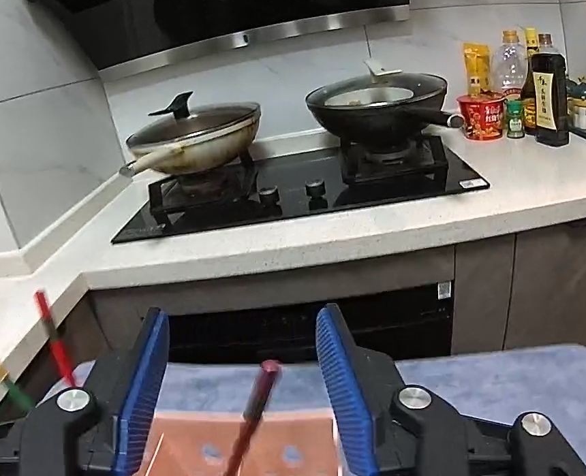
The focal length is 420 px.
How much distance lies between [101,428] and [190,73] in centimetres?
118.4

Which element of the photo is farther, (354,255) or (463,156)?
(463,156)

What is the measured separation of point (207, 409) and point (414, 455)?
422mm

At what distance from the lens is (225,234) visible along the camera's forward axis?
764mm

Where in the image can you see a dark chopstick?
(251,428)

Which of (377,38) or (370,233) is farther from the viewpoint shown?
(377,38)

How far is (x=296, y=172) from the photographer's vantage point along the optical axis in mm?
995

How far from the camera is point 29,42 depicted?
77.0cm

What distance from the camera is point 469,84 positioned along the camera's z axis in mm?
1074

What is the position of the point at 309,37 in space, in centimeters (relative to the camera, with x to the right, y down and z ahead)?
(5.6, -54.4, 106.0)

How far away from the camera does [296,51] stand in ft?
3.542

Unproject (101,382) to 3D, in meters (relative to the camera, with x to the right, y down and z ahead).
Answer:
(-0.043, 0.034, 0.086)

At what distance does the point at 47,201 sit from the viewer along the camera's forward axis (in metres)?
0.828

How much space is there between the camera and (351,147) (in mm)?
962

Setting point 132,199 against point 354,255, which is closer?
point 354,255

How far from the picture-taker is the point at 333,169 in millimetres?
966

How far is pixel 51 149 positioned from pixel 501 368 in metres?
0.976

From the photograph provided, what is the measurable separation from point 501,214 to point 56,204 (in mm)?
918
